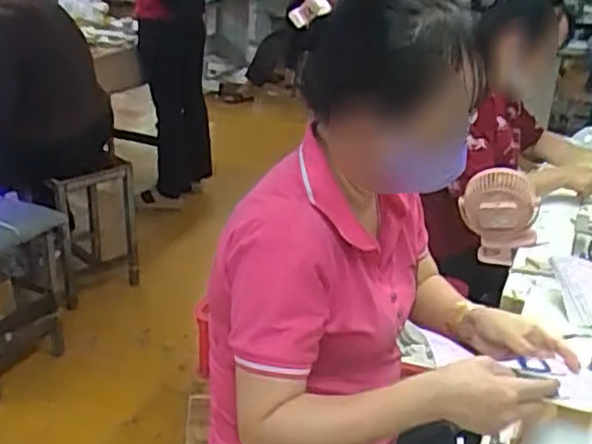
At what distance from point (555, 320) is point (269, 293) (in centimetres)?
59.2

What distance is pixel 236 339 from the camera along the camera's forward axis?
2.558 ft

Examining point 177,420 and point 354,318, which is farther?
point 177,420

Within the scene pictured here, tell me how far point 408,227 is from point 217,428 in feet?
1.230

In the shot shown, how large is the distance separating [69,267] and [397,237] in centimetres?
179.4

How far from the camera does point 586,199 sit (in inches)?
64.07

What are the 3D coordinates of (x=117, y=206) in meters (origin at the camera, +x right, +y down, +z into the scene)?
(-0.666, -0.056, 2.628)

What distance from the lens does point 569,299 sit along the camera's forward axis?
3.830 feet

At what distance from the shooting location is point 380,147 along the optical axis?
0.793m

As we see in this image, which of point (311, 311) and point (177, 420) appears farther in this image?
point (177, 420)

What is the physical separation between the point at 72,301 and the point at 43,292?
370 millimetres

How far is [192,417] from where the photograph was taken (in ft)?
3.928

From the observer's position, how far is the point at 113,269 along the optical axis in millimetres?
2585

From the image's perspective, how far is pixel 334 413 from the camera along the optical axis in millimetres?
719

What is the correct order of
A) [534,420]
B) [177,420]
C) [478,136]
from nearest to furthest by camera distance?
[534,420] → [478,136] → [177,420]

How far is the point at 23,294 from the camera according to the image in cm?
215.4

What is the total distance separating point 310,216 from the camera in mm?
784

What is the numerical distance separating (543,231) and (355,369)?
836 mm

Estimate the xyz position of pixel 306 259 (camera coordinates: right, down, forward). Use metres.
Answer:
(0.011, 0.040, 0.743)

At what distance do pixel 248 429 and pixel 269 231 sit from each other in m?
0.220

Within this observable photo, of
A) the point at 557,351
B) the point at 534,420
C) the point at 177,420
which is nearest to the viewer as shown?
the point at 534,420

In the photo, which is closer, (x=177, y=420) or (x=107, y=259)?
(x=177, y=420)

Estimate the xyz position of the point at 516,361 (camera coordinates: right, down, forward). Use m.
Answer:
(0.251, 0.158, 0.798)
